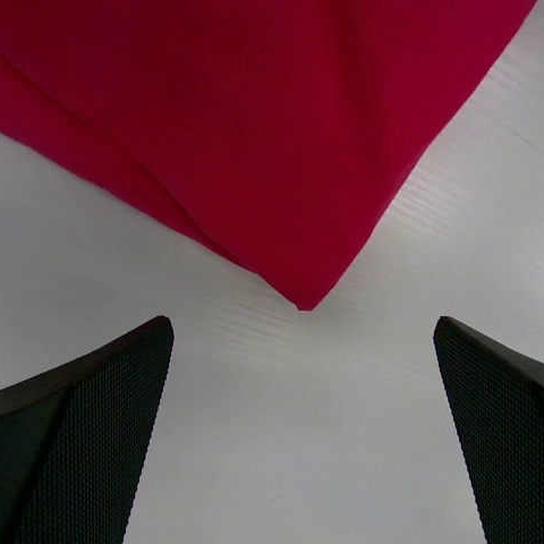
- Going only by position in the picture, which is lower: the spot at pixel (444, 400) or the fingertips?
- In the picture, the spot at pixel (444, 400) appears lower than the fingertips.
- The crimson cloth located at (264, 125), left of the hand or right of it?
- I'm going with left.
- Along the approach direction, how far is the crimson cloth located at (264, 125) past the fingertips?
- Approx. 78 millimeters.
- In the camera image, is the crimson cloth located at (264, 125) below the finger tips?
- No.
